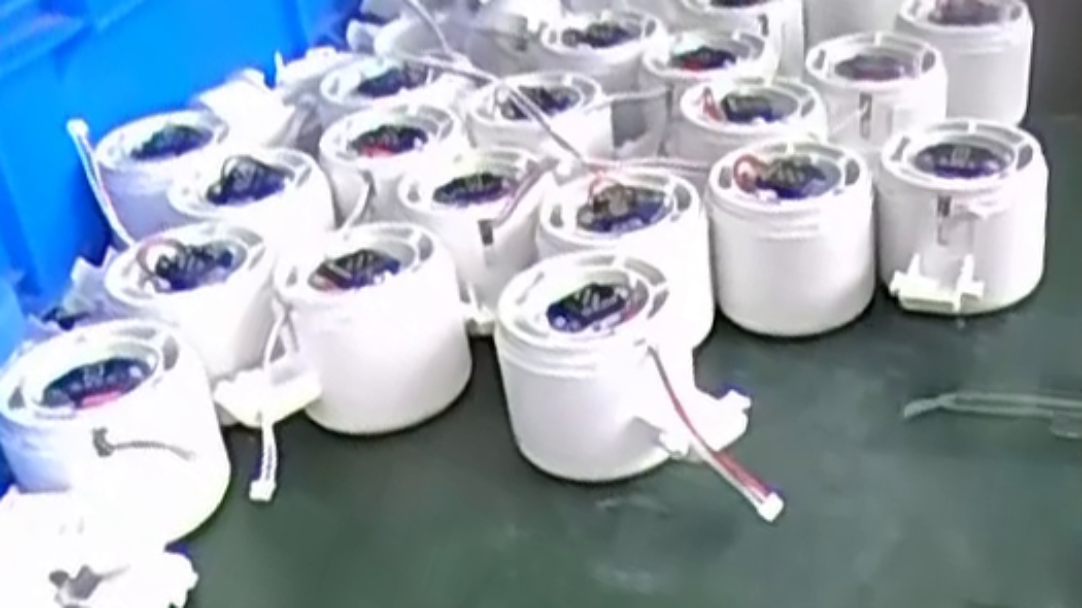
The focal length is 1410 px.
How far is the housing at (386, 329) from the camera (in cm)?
47.0
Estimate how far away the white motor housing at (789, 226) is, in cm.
50.3
